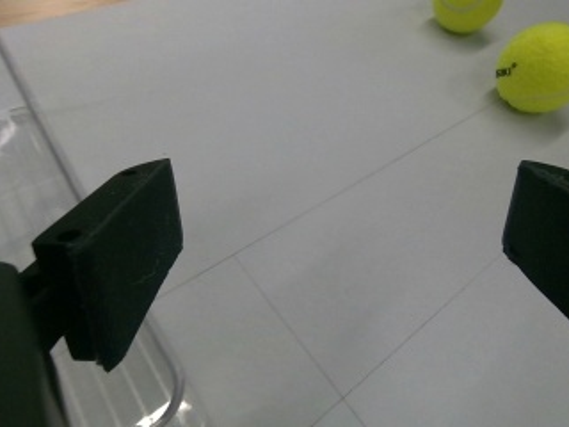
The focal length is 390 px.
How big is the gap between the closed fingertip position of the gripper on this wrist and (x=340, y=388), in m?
0.108

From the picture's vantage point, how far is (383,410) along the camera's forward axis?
6.61 inches

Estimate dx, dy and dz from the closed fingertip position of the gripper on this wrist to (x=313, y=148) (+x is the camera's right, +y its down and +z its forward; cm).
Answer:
(0.7, -4.0, 16.0)

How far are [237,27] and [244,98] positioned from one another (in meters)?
0.108

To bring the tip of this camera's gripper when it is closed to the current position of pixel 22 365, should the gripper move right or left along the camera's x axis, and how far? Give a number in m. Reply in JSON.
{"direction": "left", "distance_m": 0.047}

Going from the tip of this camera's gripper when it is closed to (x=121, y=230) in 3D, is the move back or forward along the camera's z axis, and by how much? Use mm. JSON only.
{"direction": "back", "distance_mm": 30}

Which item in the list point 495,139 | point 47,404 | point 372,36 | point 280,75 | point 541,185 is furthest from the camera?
point 372,36

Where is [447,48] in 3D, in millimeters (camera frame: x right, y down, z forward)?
(157, -159, 358)

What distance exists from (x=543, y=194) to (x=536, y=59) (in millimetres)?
247

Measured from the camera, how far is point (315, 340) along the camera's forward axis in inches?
7.33

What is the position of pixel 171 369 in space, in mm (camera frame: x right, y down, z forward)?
(-50, 69, 176)

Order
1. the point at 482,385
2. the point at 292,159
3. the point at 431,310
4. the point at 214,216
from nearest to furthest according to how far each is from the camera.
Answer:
the point at 482,385 → the point at 431,310 → the point at 214,216 → the point at 292,159

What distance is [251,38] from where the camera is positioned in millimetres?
351

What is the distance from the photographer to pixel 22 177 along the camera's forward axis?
242 mm

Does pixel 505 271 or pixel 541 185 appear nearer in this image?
pixel 541 185

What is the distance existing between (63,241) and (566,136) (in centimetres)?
35.0

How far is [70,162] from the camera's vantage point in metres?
0.250

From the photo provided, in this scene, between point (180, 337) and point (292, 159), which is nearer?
point (180, 337)

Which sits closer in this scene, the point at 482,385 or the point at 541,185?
the point at 541,185

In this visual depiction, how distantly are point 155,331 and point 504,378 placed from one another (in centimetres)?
16.8

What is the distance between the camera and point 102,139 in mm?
264

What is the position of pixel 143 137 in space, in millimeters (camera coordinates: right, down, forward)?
(-93, -50, 266)

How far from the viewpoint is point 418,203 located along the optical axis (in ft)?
0.790

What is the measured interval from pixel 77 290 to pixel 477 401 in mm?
177

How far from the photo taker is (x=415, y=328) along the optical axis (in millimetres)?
191

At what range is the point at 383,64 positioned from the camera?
335 millimetres

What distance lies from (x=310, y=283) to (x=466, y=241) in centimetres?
10.0
